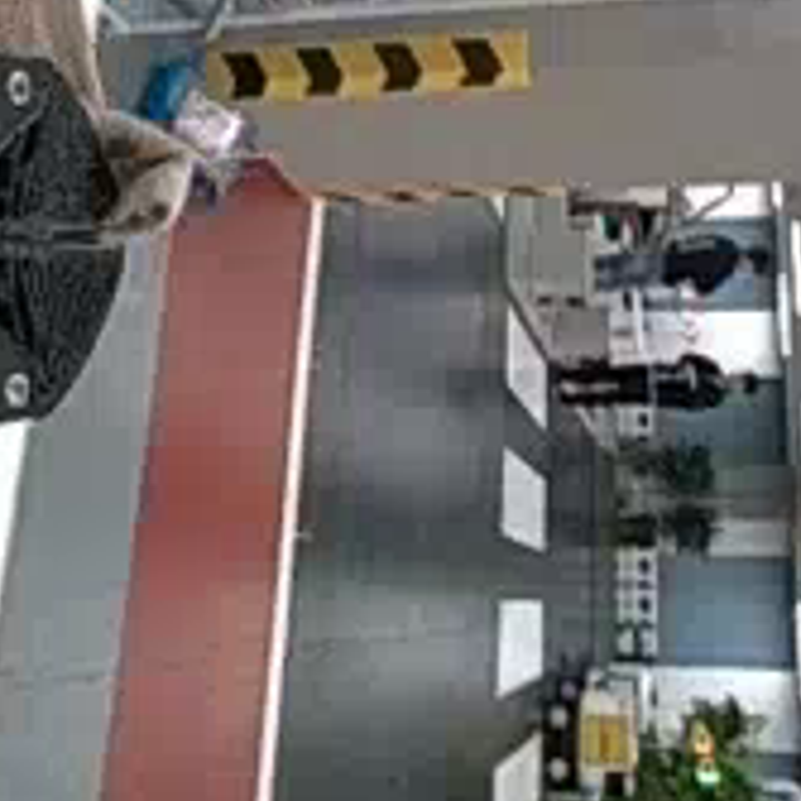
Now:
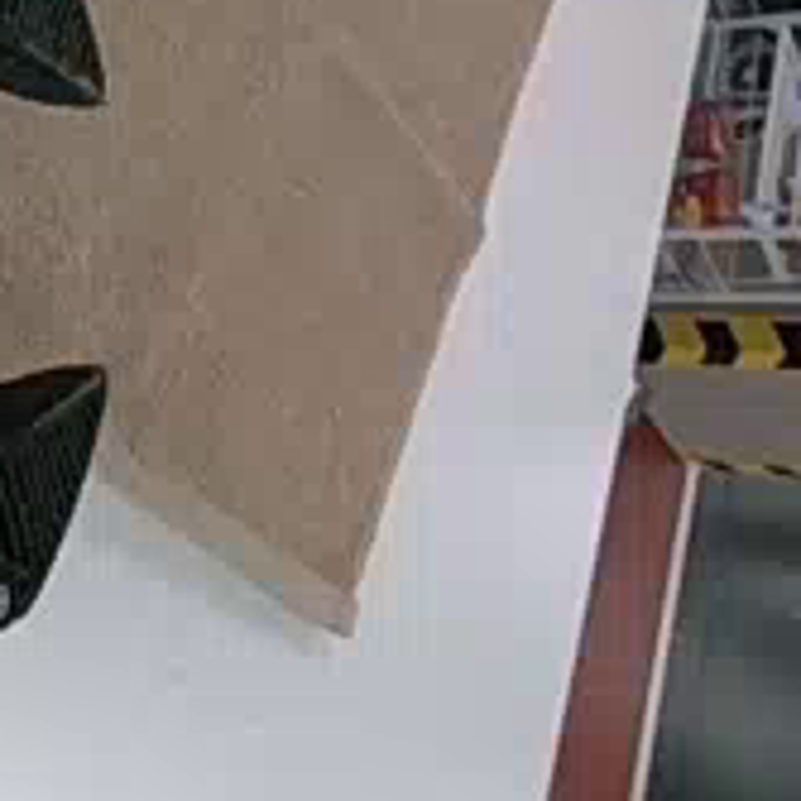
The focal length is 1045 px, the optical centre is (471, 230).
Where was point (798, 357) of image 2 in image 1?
[400, 77]
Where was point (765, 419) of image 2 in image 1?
[376, 145]
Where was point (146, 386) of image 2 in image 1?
out of view
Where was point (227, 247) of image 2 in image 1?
out of view
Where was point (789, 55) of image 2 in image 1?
out of view
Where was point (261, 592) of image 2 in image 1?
out of view
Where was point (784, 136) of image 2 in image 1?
out of view
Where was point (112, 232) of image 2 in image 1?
out of view
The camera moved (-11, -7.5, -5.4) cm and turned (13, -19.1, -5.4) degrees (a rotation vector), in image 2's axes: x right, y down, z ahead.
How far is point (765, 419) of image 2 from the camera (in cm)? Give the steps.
Same point in image 1: (376, 145)
Lens distortion: small
Without the rotation = (376, 145) rotated by (-13, 19.1, 5.4) degrees = (729, 394)
Parallax in x = 729 - 765 = -36 px
Pixels from centre = 729 - 471 = 258 px
Depth = (focal length * move right - pixels from centre * move ahead) / parallax = (1045 * (-11) - 258 * (-5.4)) / (-36) = (-11495 - (-1393.2)) / (-36) = -10101.8 / (-36) = 280.6 cm
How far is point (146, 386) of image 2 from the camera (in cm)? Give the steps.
Same point in image 1: out of view, so can't triangulate
Depth ~ 33.7 cm
